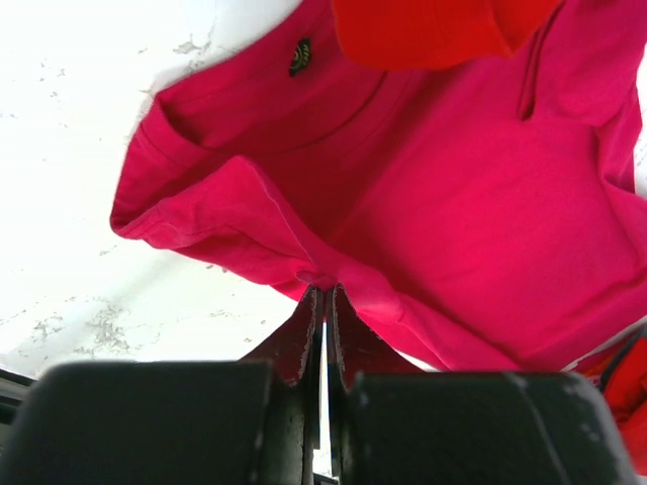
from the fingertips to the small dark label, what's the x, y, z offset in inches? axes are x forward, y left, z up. (2.9, 0.5, 4.9)
